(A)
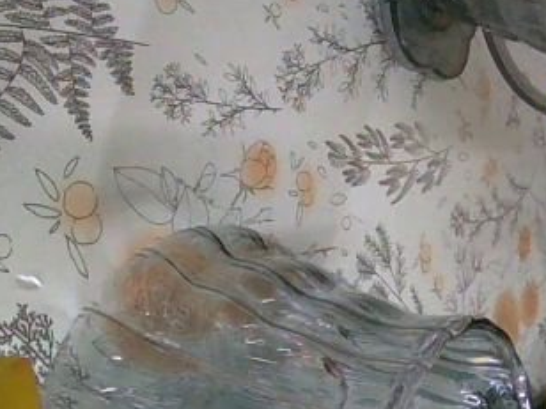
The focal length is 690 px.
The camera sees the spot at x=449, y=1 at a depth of 30.6 centimetres.
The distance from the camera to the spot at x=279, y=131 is 24.9 centimetres.
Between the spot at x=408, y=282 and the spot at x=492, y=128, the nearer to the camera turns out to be the spot at x=408, y=282.
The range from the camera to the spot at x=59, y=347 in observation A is 18.3 centimetres.
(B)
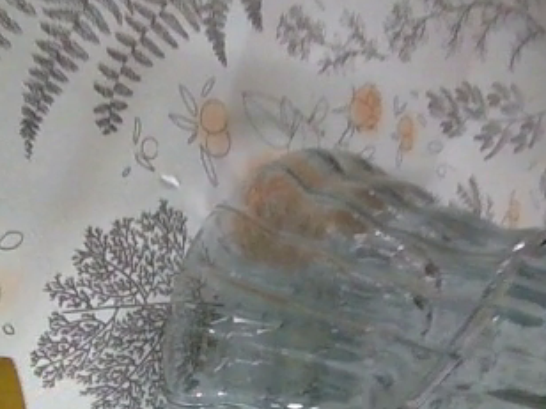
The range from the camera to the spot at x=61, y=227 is 17.9 centimetres.
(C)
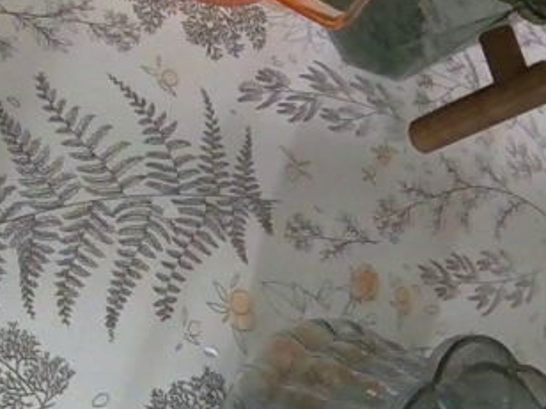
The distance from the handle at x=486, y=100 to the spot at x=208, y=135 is 13.2 centimetres.
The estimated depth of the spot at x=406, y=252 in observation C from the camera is 36.3 centimetres.
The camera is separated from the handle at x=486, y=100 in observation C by 32.1 centimetres.
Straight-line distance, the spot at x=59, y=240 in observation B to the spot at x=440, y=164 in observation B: 17.5 centimetres.
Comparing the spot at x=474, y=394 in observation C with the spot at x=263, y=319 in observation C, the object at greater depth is the spot at x=263, y=319 in observation C.
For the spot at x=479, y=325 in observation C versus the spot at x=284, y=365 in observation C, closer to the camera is the spot at x=284, y=365 in observation C.
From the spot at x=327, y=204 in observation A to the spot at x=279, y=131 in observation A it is 4.0 centimetres.
